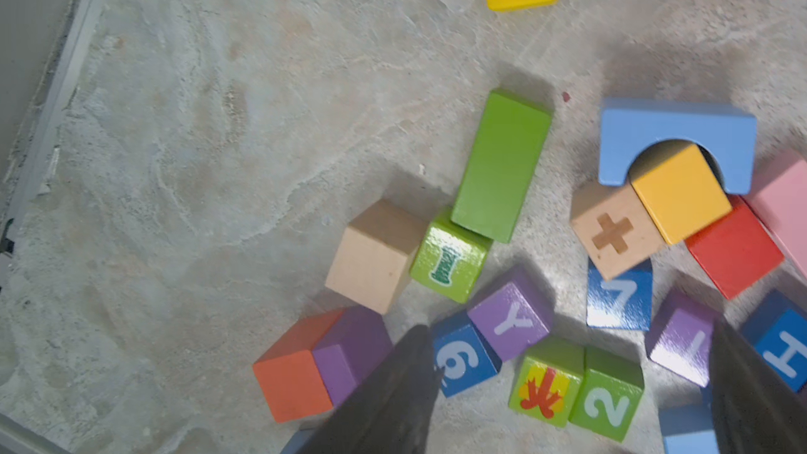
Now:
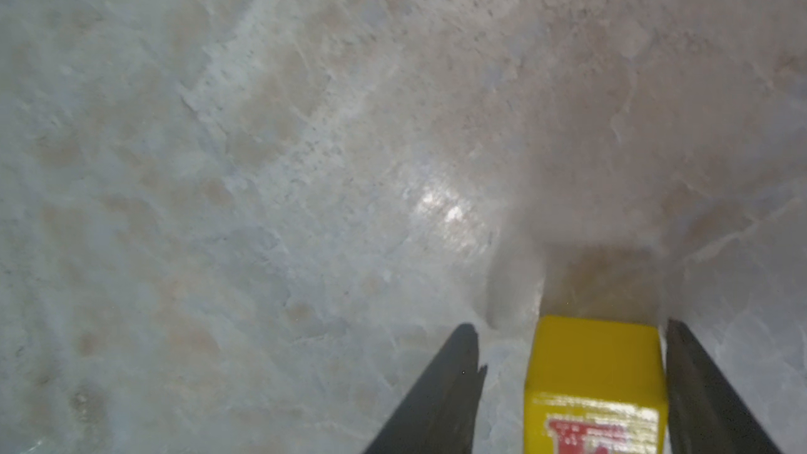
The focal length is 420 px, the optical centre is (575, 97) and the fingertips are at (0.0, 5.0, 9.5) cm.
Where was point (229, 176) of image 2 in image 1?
out of view
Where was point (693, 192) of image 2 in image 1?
out of view
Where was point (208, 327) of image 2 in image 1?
[306, 14]
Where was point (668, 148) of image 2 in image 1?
out of view
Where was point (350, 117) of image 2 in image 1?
out of view
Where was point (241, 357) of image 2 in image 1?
[326, 30]
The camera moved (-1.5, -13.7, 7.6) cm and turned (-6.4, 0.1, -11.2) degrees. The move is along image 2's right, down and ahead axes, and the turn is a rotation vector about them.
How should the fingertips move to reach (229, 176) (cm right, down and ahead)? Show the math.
Match in image 1: out of view, so can't triangulate
Depth by eye ≈ 9.9 cm
Right of the camera ≈ -8.1 cm
Down from the camera ≈ 1.7 cm
Offset = (right, down, depth) − fingertips = (-8.1, 1.7, 9.9) − (0.0, 5.0, 9.5) = (-8.1, -3.3, 0.4) cm
Would closing now pinch that exact spot? no
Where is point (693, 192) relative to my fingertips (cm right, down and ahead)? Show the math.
Match in image 1: out of view, so can't triangulate
Depth by eye ≈ 8.9 cm
Right of the camera = (x − centre x) × depth / focal length = (693 − 575) × 8.9 / 420 = 2.5 cm
Down from the camera = (y − centre y) × depth / focal length = (192 − 97) × 8.9 / 420 = 2.0 cm
Offset = (right, down, depth) − fingertips = (2.5, 2.0, 8.9) − (0.0, 5.0, 9.5) = (2.5, -3.0, -0.6) cm
Would closing now pinch that exact spot? no
